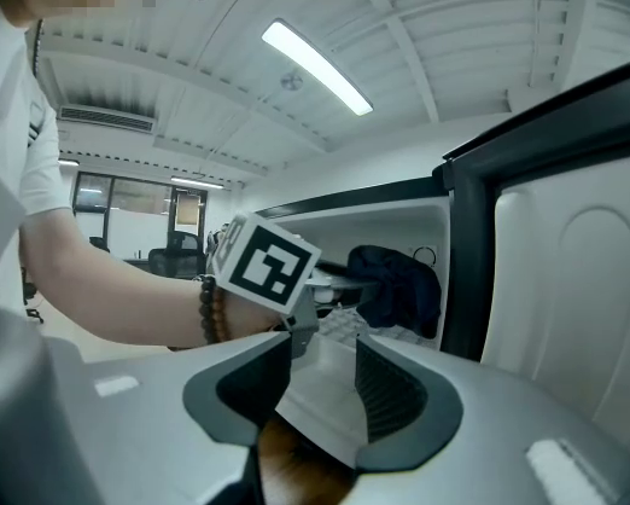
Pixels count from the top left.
How far back is the point at (176,168) relative to the point at (392,117), as seen by the camera?
The gap is 1.53 meters.

How far away from the viewer does the point at (351,390) sit?
About 0.39 meters from the camera.

What distance separates the point at (351,195) from the camera?
Looks like 0.21 meters.

